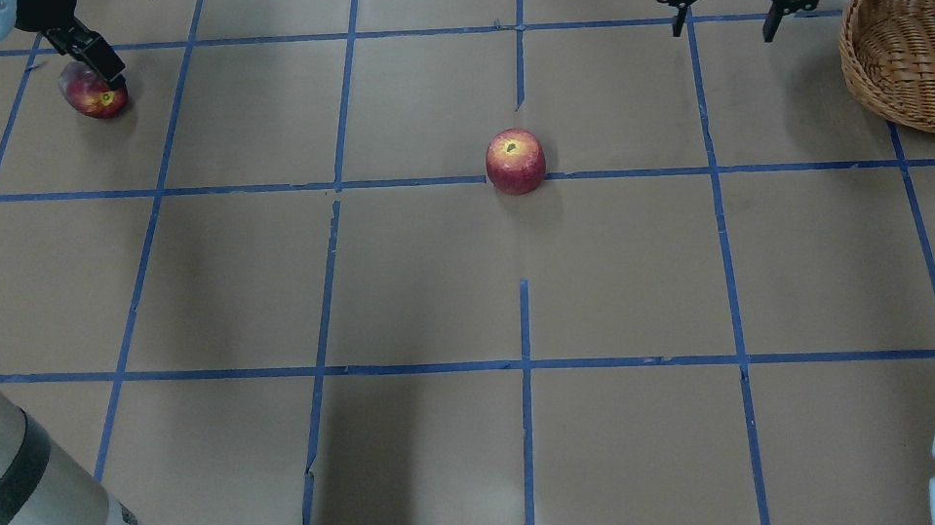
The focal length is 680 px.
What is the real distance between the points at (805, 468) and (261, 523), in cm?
58.5
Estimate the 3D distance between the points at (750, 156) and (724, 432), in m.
0.344
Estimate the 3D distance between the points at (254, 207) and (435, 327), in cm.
29.4
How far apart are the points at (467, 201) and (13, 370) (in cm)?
58.1
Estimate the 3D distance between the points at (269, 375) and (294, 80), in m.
0.411
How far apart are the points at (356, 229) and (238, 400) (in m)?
0.241
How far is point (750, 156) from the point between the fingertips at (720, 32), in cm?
23.4
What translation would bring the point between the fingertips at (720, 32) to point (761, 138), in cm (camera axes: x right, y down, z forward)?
11.4, 9.5, 19.4
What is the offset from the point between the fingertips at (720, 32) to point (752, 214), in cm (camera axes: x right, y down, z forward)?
8.5, 19.2, 14.9
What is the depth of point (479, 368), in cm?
78.4
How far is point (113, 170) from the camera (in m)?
0.922
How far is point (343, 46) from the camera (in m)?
0.988
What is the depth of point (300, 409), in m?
0.778
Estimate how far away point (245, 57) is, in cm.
98.9
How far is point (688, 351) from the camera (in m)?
0.780
